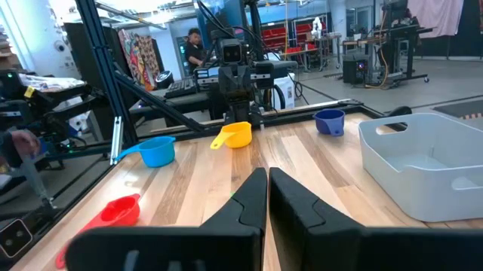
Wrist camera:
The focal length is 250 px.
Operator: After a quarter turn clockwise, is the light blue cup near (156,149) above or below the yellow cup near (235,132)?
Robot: Above.
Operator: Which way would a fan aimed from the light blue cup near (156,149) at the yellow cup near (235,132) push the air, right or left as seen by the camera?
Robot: Right.
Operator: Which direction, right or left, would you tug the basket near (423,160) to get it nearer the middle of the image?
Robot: Left.
